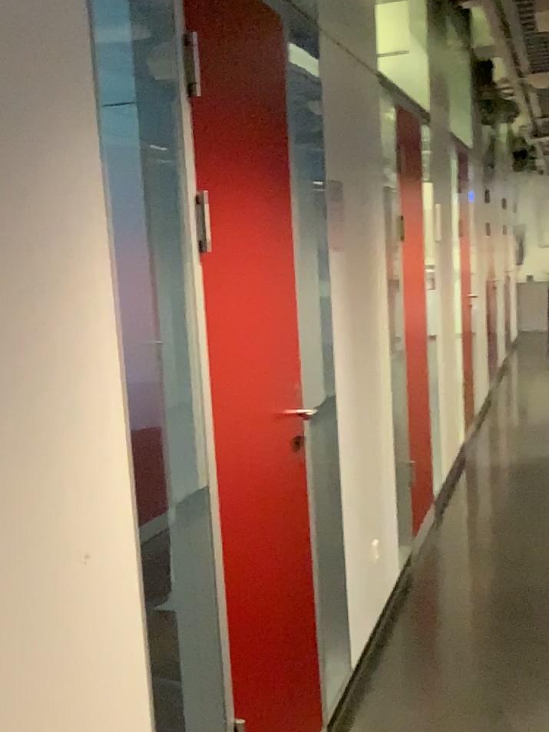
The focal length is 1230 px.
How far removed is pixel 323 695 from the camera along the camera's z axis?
369 cm

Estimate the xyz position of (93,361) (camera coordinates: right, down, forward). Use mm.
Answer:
(-293, -8, 1979)

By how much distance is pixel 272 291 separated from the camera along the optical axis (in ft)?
10.7

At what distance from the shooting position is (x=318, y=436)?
146 inches

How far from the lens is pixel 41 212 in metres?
1.76

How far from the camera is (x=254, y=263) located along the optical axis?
305 cm

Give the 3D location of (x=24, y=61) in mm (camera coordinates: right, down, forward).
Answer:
(-349, -422, 1739)

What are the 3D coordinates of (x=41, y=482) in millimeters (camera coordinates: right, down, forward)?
(-331, 164, 1719)

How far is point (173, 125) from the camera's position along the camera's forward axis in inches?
102

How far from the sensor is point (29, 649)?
1.65 metres

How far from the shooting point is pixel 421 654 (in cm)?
448

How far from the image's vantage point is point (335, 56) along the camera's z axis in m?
4.17
